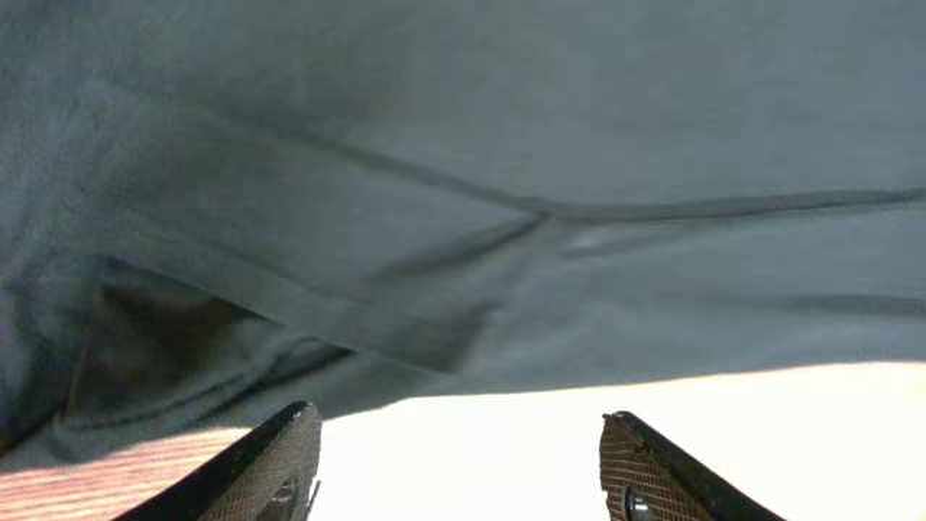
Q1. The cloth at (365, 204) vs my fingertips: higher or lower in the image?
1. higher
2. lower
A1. 1

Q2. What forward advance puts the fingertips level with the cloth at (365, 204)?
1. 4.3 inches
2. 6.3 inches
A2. 1

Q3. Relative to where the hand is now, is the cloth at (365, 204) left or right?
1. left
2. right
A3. 1

